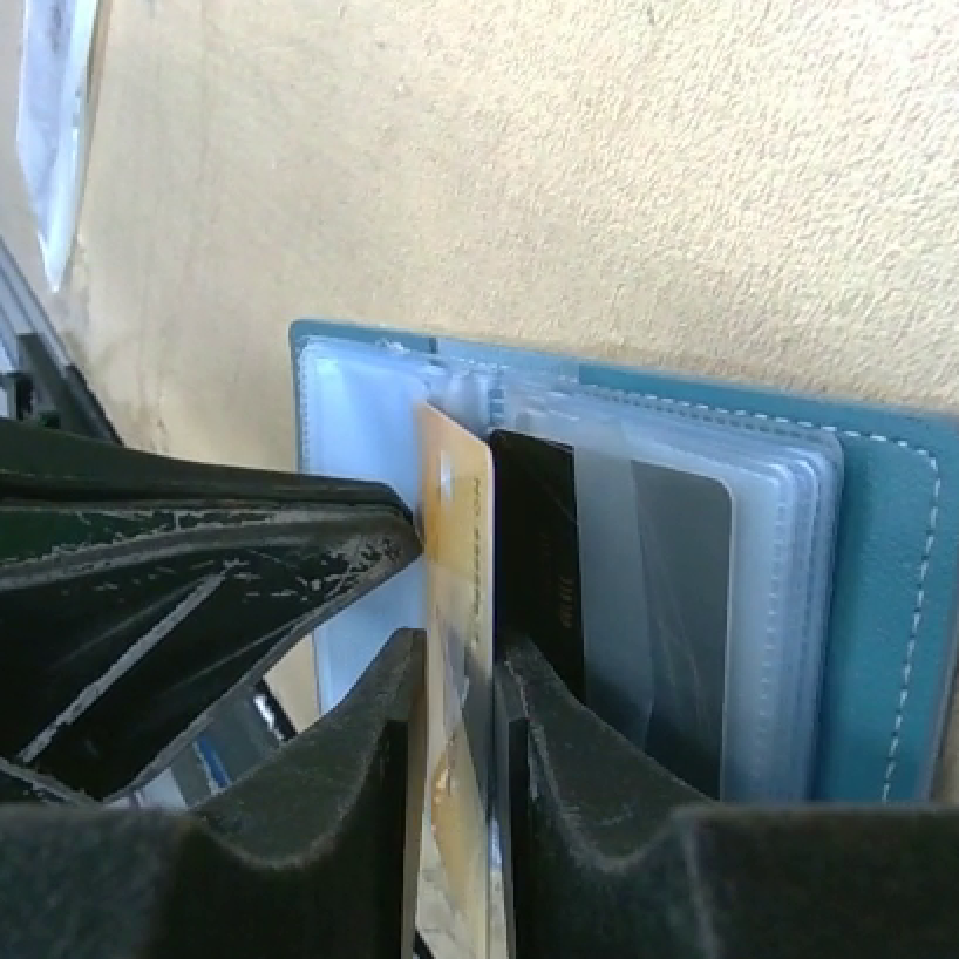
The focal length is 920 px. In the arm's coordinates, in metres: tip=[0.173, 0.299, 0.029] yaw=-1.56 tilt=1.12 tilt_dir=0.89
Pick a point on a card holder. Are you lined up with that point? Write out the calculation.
Card holder: pixel (915, 470)
Spot straight below the gripper: (466, 643)
Error right in the picture ≈ 0.065 m
Error up in the picture ≈ 0.037 m
Picture right, in the arm's axes = (cos(yaw), sin(yaw)) = (cos(-1.56), sin(-1.56)) = (0.011, -1.000)
Picture up, in the arm's axes = (-sin(yaw), cos(yaw)) = (1.000, 0.011)
Move = error right · picture right + error up · picture up = 0.065 · (0.011, -1.000) + 0.037 · (1.000, 0.011) = (0.038, -0.065) m
New position = tip + move = (0.173, 0.299) + (0.038, -0.065) = (0.211, 0.234) m
Length of the move = √(0.038² + (-0.065)²) = 0.075 m
Lined up (within 0.02 m)? 0.075 ≥ 0.02, so no
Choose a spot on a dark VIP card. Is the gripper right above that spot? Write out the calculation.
Dark VIP card: pixel (681, 509)
Spot straight below the gripper: (466, 643)
Error right in the picture ≈ 0.041 m
Error up in the picture ≈ 0.030 m
Picture right, in the arm's axes = (cos(yaw), sin(yaw)) = (cos(-1.56), sin(-1.56)) = (0.011, -1.000)
Picture up, in the arm's axes = (-sin(yaw), cos(yaw)) = (1.000, 0.011)
Move = error right · picture right + error up · picture up = 0.041 · (0.011, -1.000) + 0.030 · (1.000, 0.011) = (0.030, -0.041) m
New position = tip + move = (0.173, 0.299) + (0.030, -0.041) = (0.203, 0.258) m
Length of the move = √(0.030² + (-0.041)²) = 0.051 m
Lined up (within 0.02 m)? 0.051 ≥ 0.02, so no
